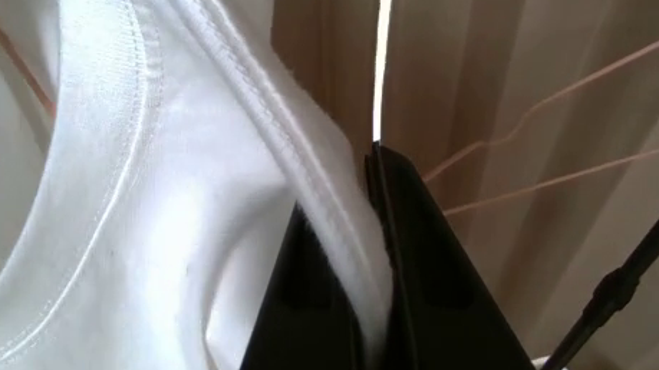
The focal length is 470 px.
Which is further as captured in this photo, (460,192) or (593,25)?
(460,192)

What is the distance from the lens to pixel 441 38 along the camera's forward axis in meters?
0.722

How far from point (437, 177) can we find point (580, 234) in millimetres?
283

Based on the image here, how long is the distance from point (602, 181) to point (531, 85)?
0.652 ft

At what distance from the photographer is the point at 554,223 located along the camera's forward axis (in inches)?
34.32

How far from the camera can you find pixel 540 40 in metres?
0.639

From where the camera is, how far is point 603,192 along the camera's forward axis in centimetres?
74.4

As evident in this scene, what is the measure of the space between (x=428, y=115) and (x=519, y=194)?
0.234 meters

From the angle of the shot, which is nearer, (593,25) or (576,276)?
(593,25)

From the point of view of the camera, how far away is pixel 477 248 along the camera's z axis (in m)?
1.055

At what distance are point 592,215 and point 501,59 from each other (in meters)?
0.318

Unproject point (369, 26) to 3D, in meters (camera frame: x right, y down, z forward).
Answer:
(0.066, -0.265, 0.769)

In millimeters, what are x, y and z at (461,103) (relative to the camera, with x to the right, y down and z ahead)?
(227, -140, 801)

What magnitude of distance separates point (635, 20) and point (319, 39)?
48.7 centimetres

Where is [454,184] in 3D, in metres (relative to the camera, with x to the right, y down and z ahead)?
(0.254, -0.002, 0.949)

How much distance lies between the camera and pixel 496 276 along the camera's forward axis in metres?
1.106

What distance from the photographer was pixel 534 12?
612 millimetres

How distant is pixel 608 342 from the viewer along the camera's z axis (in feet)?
3.305

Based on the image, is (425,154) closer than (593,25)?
No

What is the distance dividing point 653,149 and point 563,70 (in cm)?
16.7

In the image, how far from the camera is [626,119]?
652mm
